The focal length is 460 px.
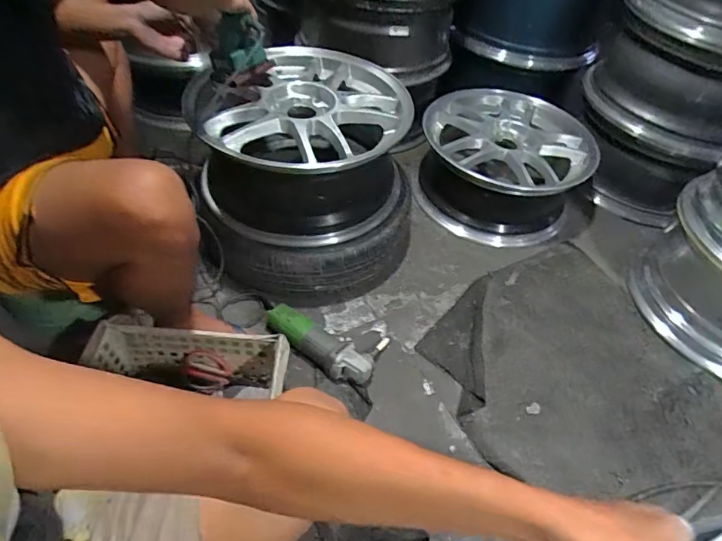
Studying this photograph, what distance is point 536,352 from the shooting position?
0.968 meters

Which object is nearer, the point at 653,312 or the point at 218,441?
the point at 218,441

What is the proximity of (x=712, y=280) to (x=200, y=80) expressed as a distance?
1.230m

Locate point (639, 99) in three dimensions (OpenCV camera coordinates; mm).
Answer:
(776, -478, 1268)

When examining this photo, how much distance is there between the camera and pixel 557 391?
3.017ft

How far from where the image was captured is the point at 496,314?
102.4 centimetres

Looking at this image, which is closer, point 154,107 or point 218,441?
point 218,441

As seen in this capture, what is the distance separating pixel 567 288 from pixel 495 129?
46.2 centimetres

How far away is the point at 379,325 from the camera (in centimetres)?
99.3

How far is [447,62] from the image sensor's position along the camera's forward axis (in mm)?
1364

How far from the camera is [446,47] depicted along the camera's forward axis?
1.317 meters

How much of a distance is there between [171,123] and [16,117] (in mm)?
775

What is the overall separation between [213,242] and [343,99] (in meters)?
0.404

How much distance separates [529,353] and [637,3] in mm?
921

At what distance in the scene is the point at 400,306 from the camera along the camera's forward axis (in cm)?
103.8

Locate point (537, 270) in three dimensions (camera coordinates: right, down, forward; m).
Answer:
(0.440, 0.001, 1.133)

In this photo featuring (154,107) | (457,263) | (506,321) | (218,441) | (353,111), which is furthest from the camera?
(154,107)

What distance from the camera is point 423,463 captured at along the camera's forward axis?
1.049ft

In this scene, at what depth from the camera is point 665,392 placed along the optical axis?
3.014 ft

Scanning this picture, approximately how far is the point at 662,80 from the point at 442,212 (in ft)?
2.206

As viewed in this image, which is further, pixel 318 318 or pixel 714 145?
pixel 714 145

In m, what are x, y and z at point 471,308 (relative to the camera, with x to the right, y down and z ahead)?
(0.250, 0.086, 1.029)

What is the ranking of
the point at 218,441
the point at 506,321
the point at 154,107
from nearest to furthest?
1. the point at 218,441
2. the point at 506,321
3. the point at 154,107
